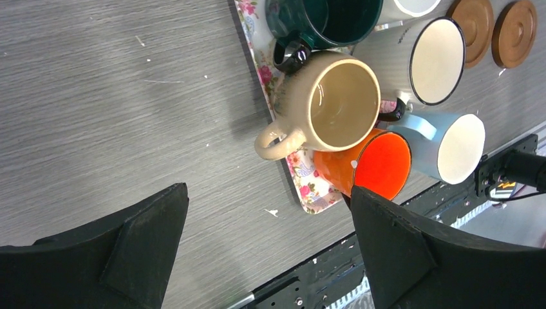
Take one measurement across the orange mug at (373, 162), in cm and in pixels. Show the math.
Physical span: about 11.2 cm
Edge pixels: (314, 158), (410, 166)
Span in pixels = sqrt((410 - 314)^2 + (166 - 158)^2) = 96 px
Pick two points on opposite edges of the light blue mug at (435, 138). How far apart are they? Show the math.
Physical span: about 7.5 cm
Edge pixels: (433, 177), (437, 112)
Span in pixels = sqrt((437 - 433)^2 + (177 - 112)^2) = 65 px
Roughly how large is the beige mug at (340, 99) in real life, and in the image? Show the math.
Physical span: about 10.5 cm
Edge pixels: (273, 109), (379, 94)
Span in pixels = sqrt((379 - 273)^2 + (109 - 94)^2) = 107 px
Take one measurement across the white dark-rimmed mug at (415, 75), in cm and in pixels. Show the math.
Physical span: about 8.1 cm
Edge pixels: (403, 26), (422, 102)
Span in pixels = sqrt((422 - 403)^2 + (102 - 26)^2) = 78 px
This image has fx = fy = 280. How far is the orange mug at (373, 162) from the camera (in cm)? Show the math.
Distance = focal length * physical span / span in pixels = 280 * 11.2 / 96 = 32.7 cm
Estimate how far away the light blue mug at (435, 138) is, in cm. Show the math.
Distance = focal length * physical span / span in pixels = 280 * 7.5 / 65 = 32.3 cm
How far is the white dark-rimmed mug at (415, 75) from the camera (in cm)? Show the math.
Distance = focal length * physical span / span in pixels = 280 * 8.1 / 78 = 29.1 cm
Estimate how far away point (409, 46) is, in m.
0.27
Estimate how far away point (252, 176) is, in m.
0.34
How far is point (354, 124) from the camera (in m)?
0.29
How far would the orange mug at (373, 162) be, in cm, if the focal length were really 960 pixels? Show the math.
Distance = focal length * physical span / span in pixels = 960 * 11.2 / 96 = 112.0 cm
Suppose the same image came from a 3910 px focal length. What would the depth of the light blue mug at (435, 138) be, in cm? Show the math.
Distance = focal length * physical span / span in pixels = 3910 * 7.5 / 65 = 451.2 cm
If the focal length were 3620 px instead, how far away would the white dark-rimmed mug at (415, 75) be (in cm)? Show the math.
Distance = focal length * physical span / span in pixels = 3620 * 8.1 / 78 = 375.9 cm
